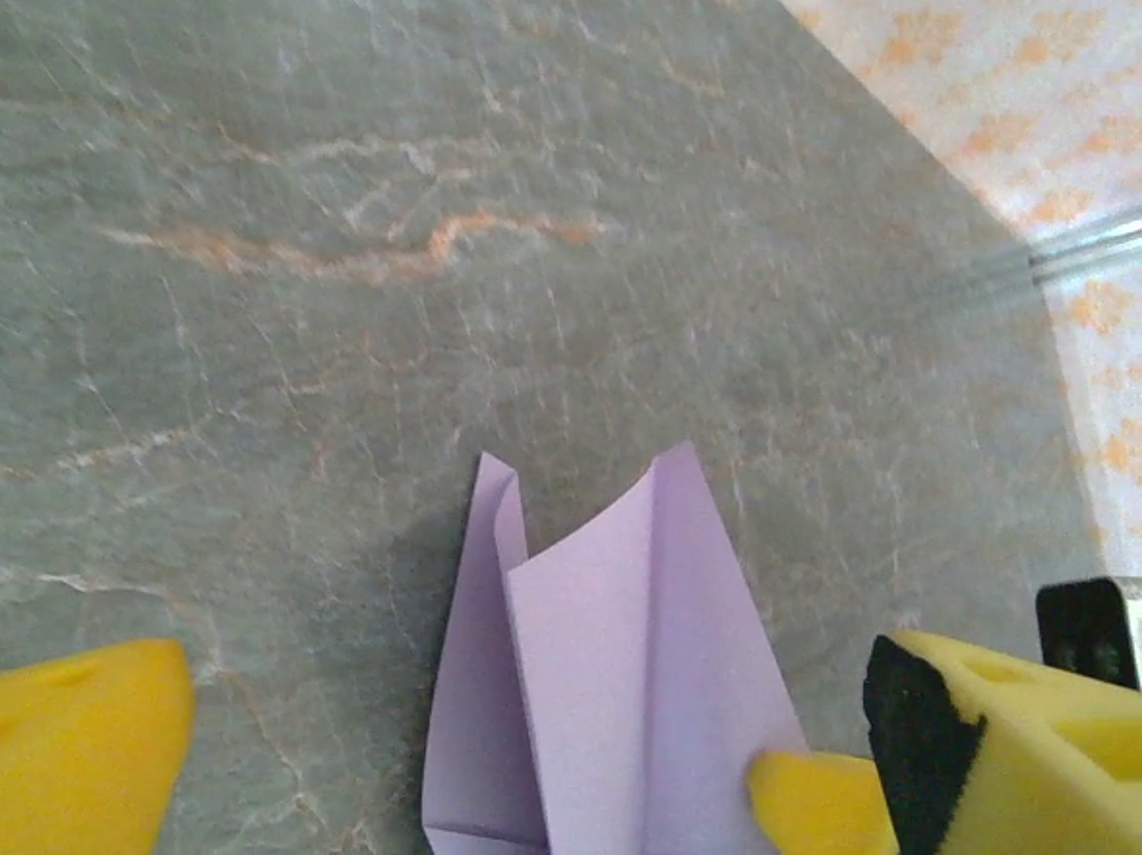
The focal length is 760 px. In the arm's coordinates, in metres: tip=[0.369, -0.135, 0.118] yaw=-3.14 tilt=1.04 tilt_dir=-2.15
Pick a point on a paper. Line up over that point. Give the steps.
Paper: pixel (610, 695)
Going straight down, the gripper lands at: (208, 674)
Offset right in the image ≈ 0.083 m
Offset up in the image ≈ -0.005 m
Image right, in the arm's axes = (cos(yaw), sin(yaw)) = (cos(-3.14), sin(-3.14)) = (-1.000, -0.002)
Image up, in the arm's axes = (-sin(yaw), cos(yaw)) = (0.002, -1.000)
Move = offset right · image right + offset up · image up = 0.083 · (-1.000, -0.002) + (-0.005) · (0.002, -1.000) = (-0.083, 0.005) m
Goal = tip + move = (0.369, -0.135) + (-0.083, 0.005) = (0.286, -0.130) m
Length of the move = √((-0.083)² + 0.005²) = 0.083 m
Lined up before moving (within 0.02 m)? 0.083 ≥ 0.02, so no
